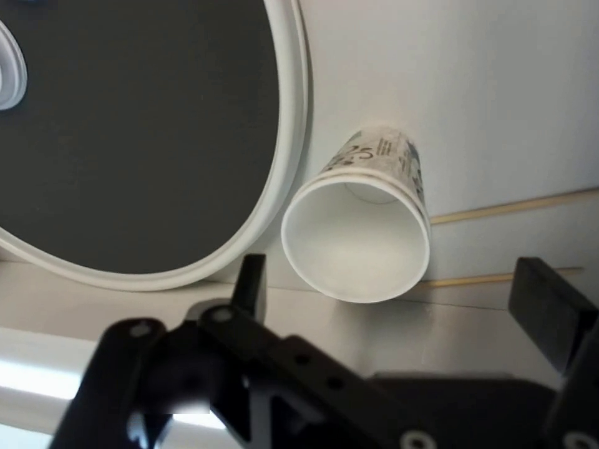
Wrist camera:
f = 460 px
Of the outer cup at x=382, y=153 and the spot at pixel x=551, y=402, the shallower in depth is the spot at pixel x=551, y=402.
Looking at the spot at pixel x=22, y=428 and the spot at pixel x=375, y=221, the camera sits closer to the spot at pixel x=375, y=221.
The inner cup at x=357, y=249 and the outer cup at x=382, y=153 are seven centimetres apart.
Going straight from the spot at pixel x=551, y=402 to the spot at pixel x=148, y=346 covers eight centimetres.
The spot at pixel x=569, y=86 and the spot at pixel x=327, y=231 sit about nineteen centimetres from each other.
Between the spot at pixel x=148, y=346 and the spot at pixel x=569, y=86, the lens is nearest to the spot at pixel x=148, y=346.
Between the spot at pixel x=37, y=311 and the inner cup at x=357, y=249, the one that comes first in depth is the inner cup at x=357, y=249.
